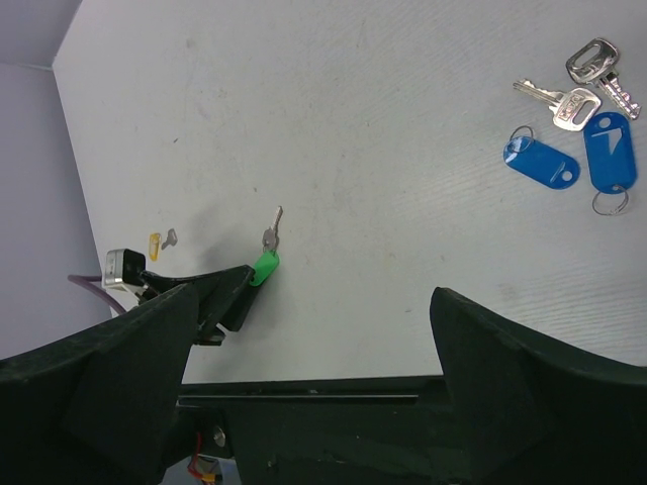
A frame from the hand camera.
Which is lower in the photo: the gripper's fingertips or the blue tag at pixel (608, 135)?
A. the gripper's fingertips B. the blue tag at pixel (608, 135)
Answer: A.
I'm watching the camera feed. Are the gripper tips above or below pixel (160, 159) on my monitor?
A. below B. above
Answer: A.
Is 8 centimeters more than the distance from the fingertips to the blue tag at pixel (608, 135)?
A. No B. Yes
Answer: A.
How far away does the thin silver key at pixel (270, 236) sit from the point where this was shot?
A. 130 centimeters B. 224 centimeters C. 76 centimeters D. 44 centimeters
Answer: D.
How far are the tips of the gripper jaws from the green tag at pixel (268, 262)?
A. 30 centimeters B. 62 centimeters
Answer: A.
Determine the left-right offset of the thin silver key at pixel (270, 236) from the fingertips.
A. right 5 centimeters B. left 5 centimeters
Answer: B.
